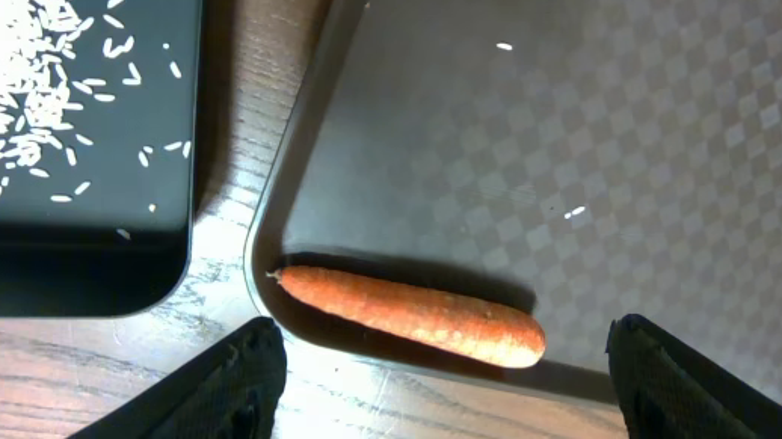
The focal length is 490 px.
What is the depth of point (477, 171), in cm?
23.3
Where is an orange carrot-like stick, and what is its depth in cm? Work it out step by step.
Location: (471, 326)
Edge pixels: (279, 271), (543, 348)
Span in pixels = √((543 - 279)² + (348 - 271)²) = 275 px
Real span ≈ 12.9 cm
Distance = focal length × real span / span in pixels = 490 × 12.9 / 275 = 23.0 cm
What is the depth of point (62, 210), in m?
0.192
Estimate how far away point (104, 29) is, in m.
0.181
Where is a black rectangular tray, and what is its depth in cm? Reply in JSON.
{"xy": [601, 139], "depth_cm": 24.7}
